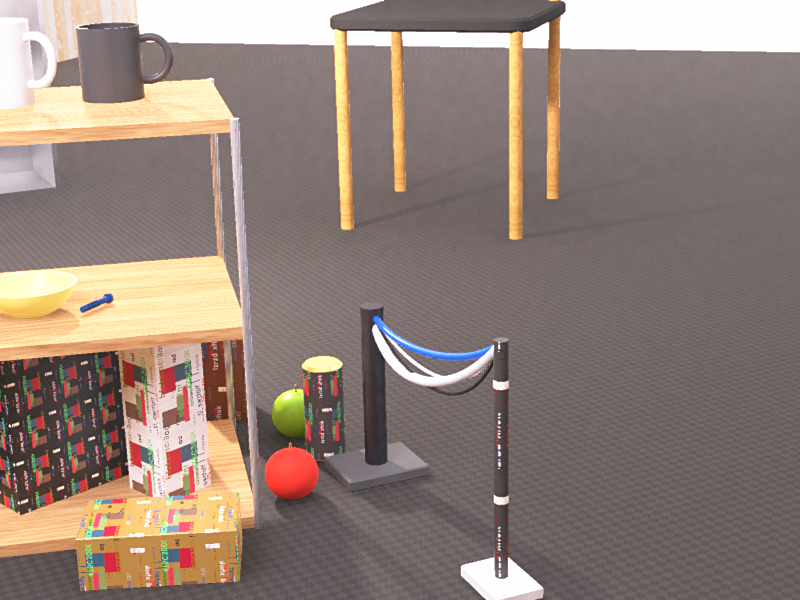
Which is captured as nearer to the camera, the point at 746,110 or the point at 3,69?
the point at 3,69

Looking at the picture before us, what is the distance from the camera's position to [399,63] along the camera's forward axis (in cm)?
325.3

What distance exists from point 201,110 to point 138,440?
42.0cm

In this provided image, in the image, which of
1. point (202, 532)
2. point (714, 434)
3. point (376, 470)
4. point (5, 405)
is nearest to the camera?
point (202, 532)

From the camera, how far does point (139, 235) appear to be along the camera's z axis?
9.826 ft

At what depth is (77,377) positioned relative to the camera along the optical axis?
167.1cm

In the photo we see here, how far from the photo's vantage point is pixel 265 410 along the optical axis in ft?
6.553

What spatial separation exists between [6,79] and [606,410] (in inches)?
37.04

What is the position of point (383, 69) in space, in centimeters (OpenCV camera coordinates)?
(-6.6, -91.6, 543.1)

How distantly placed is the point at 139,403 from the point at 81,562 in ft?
0.770

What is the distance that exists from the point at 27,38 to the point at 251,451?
0.549 meters

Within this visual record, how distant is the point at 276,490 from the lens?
1.689 metres

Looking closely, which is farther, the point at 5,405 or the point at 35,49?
the point at 35,49

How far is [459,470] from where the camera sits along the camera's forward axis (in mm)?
1782

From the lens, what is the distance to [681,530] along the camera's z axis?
160.6cm

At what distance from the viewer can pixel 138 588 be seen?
1.505 meters

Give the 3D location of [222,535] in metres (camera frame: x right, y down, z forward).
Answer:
(-0.194, 0.258, 1.495)
